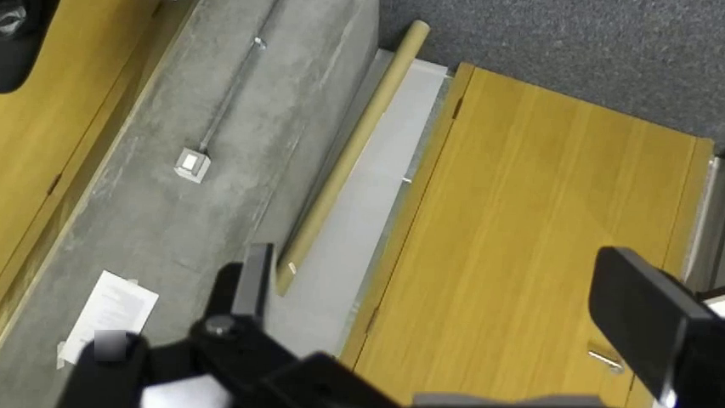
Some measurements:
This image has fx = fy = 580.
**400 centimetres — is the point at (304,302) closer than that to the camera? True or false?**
True.

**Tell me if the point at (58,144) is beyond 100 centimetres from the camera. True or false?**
True.

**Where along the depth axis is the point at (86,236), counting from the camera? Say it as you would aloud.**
One hundred ninety centimetres.

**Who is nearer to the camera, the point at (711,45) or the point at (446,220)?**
The point at (711,45).

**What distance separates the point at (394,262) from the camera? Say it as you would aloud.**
Two hundred thirty-three centimetres.

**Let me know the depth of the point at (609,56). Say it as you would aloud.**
Two hundred twenty-one centimetres.

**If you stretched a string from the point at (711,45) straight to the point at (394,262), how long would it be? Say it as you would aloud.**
One hundred thirty centimetres.

